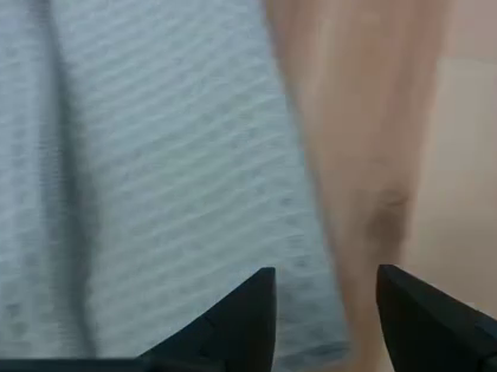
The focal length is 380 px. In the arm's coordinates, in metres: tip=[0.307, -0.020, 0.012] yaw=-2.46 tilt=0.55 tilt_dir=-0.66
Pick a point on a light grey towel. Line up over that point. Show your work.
Light grey towel: pixel (123, 187)
Spot straight below the gripper: (327, 284)
Error right in the image: about -0.076 m
Error up in the image: about 0.036 m
Image right, in the arm's axes = (cos(yaw), sin(yaw)) = (cos(-2.46), sin(-2.46)) = (-0.777, -0.630)
Image up, in the arm's axes = (-sin(yaw), cos(yaw)) = (0.630, -0.777)
Move = error right * image right + error up * image up = -0.076 * (-0.777, -0.630) + 0.036 * (0.630, -0.777) = (0.082, 0.020) m
New position = tip + move = (0.307, -0.020) + (0.082, 0.020) = (0.389, 0.000) m
Length of the move = sqrt(0.082^2 + 0.020^2) = 0.084 m
Lined up before the move (within 0.02 m)? 0.084 >= 0.02, so no
